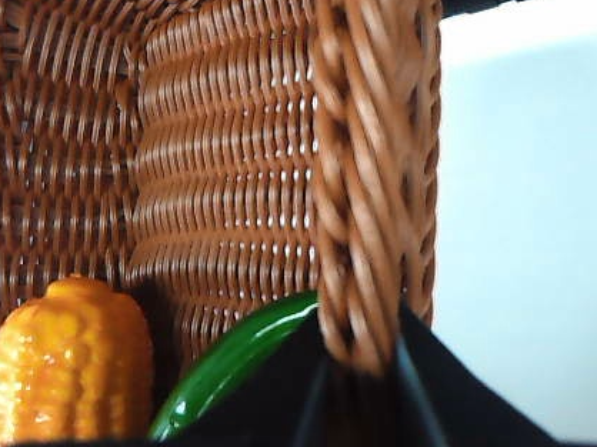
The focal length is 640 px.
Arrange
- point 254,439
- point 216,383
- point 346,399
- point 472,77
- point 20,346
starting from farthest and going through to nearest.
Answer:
point 472,77 → point 20,346 → point 216,383 → point 346,399 → point 254,439

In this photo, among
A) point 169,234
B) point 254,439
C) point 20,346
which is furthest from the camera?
point 169,234

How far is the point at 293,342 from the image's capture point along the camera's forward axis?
0.360 feet

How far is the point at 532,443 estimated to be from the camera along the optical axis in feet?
0.245

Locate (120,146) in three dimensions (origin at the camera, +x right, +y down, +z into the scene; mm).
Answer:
(-71, -31, 266)

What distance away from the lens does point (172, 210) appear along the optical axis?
0.811 feet

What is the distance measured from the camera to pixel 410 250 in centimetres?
12.4

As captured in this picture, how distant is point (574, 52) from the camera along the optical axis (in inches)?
15.22

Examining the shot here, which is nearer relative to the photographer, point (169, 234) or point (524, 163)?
point (169, 234)

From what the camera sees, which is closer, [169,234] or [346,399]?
[346,399]

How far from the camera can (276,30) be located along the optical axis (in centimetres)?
21.5

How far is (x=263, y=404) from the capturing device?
0.090 metres

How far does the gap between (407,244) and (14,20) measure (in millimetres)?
196

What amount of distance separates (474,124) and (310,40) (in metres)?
0.231

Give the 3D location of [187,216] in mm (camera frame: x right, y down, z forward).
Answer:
(-40, -3, 241)

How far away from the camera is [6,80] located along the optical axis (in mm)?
250

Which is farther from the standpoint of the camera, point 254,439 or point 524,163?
point 524,163

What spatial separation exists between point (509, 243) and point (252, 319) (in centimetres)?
22.3

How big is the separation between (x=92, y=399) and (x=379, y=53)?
15.7 centimetres

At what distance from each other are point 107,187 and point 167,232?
35mm

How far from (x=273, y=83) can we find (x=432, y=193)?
9.1cm

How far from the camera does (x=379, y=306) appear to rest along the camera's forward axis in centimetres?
10.7

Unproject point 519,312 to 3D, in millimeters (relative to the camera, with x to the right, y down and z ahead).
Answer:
(118, 48, 337)
